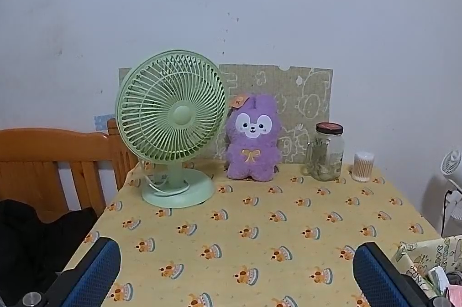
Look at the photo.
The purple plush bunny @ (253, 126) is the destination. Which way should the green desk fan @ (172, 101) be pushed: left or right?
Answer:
Right.
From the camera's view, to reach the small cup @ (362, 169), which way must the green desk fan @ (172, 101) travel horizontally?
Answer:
Right.
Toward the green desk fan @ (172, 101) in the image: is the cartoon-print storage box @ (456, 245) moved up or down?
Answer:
Up.
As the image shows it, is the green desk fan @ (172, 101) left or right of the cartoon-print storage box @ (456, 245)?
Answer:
Left.
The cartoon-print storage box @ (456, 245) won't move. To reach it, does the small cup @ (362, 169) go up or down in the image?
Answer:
Down.
